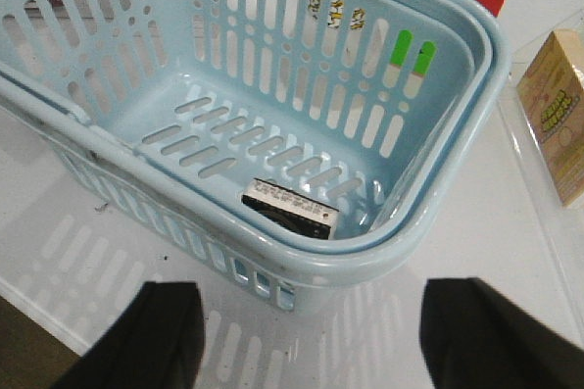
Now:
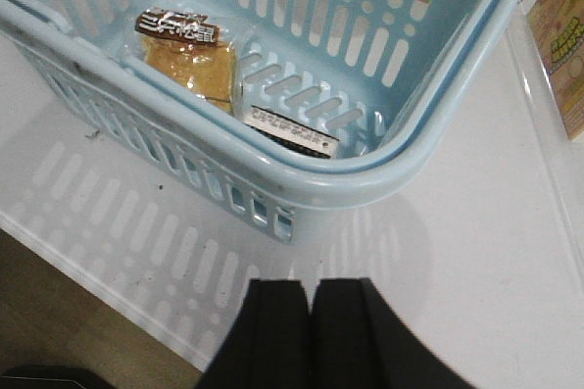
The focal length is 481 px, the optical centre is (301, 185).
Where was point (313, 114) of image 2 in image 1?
[314, 183]
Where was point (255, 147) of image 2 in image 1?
[256, 228]
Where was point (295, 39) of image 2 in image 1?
[296, 113]
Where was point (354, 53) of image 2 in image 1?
[352, 126]
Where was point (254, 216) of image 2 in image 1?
[257, 286]
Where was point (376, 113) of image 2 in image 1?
[375, 182]
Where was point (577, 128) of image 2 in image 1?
[571, 196]
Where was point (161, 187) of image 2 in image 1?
[166, 258]
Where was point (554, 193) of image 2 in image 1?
[552, 259]
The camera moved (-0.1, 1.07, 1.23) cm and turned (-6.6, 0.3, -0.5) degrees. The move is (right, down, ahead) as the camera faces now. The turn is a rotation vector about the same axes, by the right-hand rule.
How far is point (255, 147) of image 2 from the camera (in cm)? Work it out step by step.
Same point in image 1: (256, 228)
Lens distortion: small
With the camera's turn undone = (256, 228) rotated by (6.6, -0.3, 0.5) degrees = (253, 172)
Disparity in y = 172 − 147 = 25 px
Pixels from centre = 172 − 185 = -13 px
Depth = (focal length × move down − pixels from centre × move ahead) / disparity = (481 × 1.07 − (-13) × 1.23) / 25 = (514.67 − (-15.99)) / 25 = 530.66 / 25 = 21.2 cm
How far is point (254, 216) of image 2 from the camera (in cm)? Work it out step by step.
Same point in image 1: (257, 286)
Lens distortion: small
With the camera's turn undone = (257, 286) rotated by (6.6, -0.3, 0.5) degrees = (255, 229)
Disparity in y = 229 − 216 = 13 px
Pixels from centre = 229 − 185 = 44 px
Depth = (focal length × move down − pixels from centre × move ahead) / disparity = (481 × 1.07 − 44 × 1.23) / 13 = (514.67 − 54.12) / 13 = 460.55 / 13 = 35.4 cm
